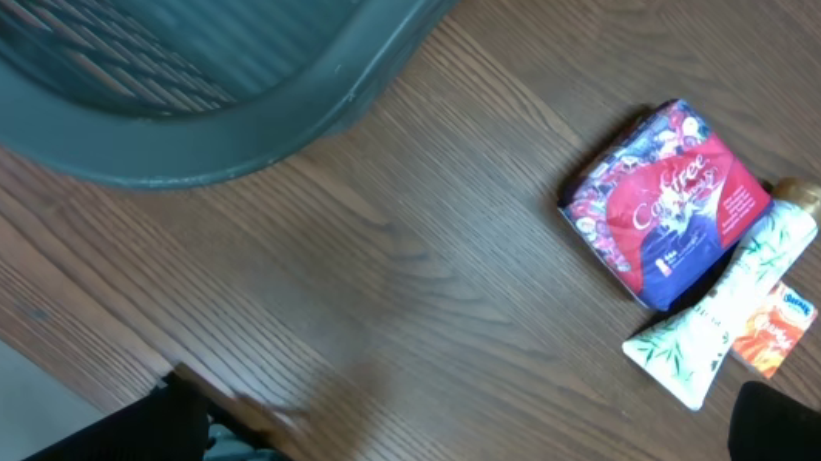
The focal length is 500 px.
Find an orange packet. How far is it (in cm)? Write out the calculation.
Pixel: (783, 318)
Endpoints: (747, 365), (799, 296)
Apparent size = sqrt((799 - 747)**2 + (365 - 296)**2) = 86 px
Actual size ~ 7.4 cm
Distance from the camera = focal length * actual size / apparent size = 500 * 7.4 / 86 = 43.0 cm
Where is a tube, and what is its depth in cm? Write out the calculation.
Pixel: (679, 349)
Endpoints: (658, 379), (820, 187)
Apparent size = sqrt((820 - 658)**2 + (379 - 187)**2) = 251 px
Actual size ~ 21.6 cm
Distance from the camera = focal length * actual size / apparent size = 500 * 21.6 / 251 = 43.0 cm
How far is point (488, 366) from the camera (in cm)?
42.9
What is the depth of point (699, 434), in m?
0.455
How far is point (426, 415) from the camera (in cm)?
42.4
